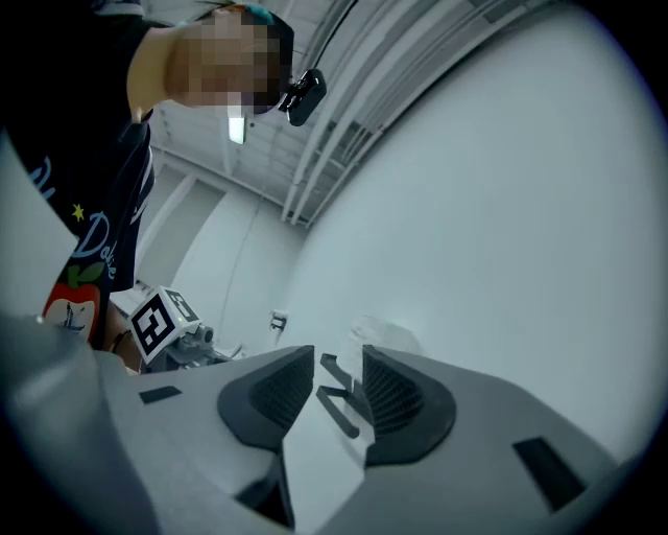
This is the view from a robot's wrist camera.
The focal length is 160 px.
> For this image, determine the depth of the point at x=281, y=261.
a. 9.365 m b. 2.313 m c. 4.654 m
b
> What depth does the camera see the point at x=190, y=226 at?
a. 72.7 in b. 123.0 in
a
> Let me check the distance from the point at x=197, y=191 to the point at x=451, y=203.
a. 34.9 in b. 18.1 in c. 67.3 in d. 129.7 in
d
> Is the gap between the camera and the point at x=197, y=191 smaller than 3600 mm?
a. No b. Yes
b
